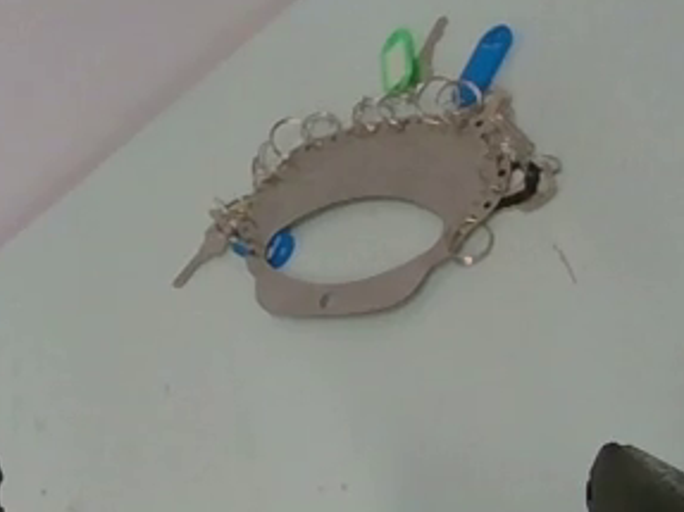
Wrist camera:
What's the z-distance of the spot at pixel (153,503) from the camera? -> 0.528 meters
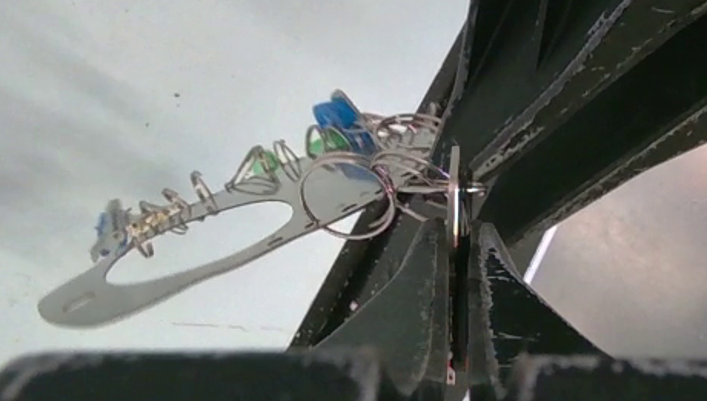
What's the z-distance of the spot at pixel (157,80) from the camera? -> 0.411 meters
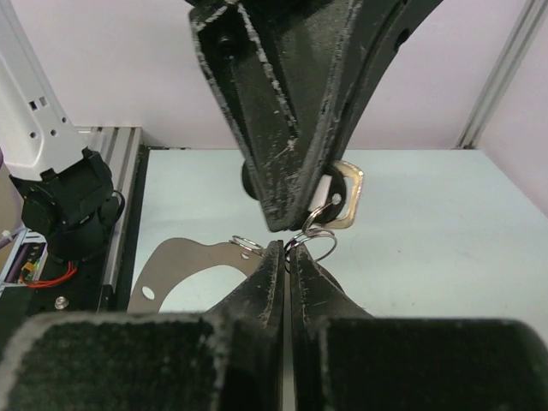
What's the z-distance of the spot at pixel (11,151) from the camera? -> 0.356 meters
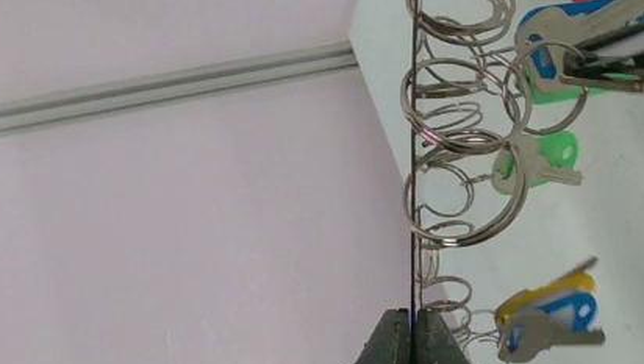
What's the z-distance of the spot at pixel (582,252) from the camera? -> 0.495 meters
